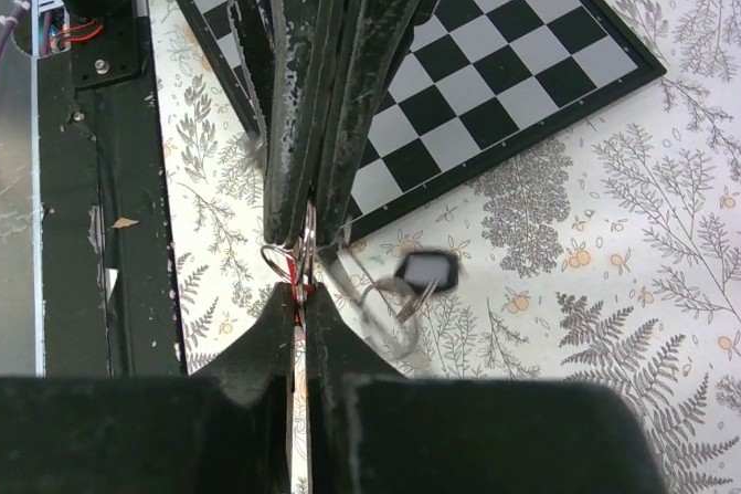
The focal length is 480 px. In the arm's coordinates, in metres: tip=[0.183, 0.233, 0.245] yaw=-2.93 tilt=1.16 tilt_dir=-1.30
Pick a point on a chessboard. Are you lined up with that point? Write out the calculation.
Chessboard: pixel (525, 58)
Spot straight below the gripper: (348, 341)
Error right in the picture ≈ 0.155 m
Error up in the picture ≈ 0.226 m
Picture right, in the arm's axes = (cos(yaw), sin(yaw)) = (cos(-2.93), sin(-2.93)) = (-0.978, -0.210)
Picture up, in the arm's axes = (-sin(yaw), cos(yaw)) = (0.210, -0.978)
Move = error right · picture right + error up · picture up = 0.155 · (-0.978, -0.210) + 0.226 · (0.210, -0.978) = (-0.104, -0.254) m
Target = tip + move = (0.183, 0.233) + (-0.104, -0.254) = (0.079, -0.021) m
Length of the move = √((-0.104)² + (-0.254)²) = 0.274 m
Lined up (within 0.02 m)? 0.274 ≥ 0.02, so no
